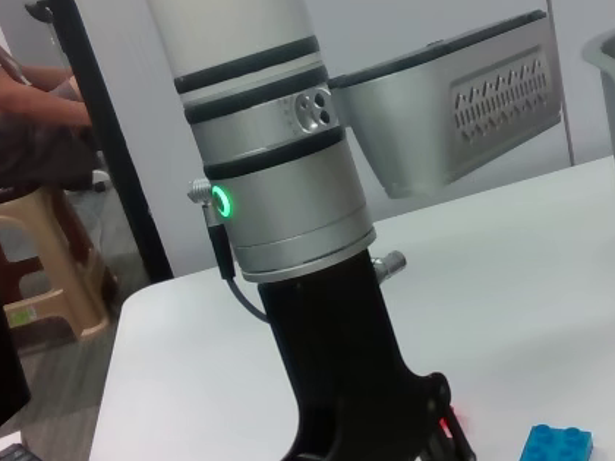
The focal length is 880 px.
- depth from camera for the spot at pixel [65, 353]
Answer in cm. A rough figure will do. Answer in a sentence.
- The spot at pixel [65, 353] has a depth from the camera of 240 centimetres.
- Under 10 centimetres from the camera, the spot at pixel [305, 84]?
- no
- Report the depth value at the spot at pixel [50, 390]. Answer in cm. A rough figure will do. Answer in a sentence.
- The estimated depth of the spot at pixel [50, 390] from the camera is 224 centimetres.
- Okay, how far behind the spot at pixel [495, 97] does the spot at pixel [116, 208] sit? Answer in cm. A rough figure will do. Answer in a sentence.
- The depth of the spot at pixel [116, 208] exceeds that of the spot at pixel [495, 97] by 298 centimetres.
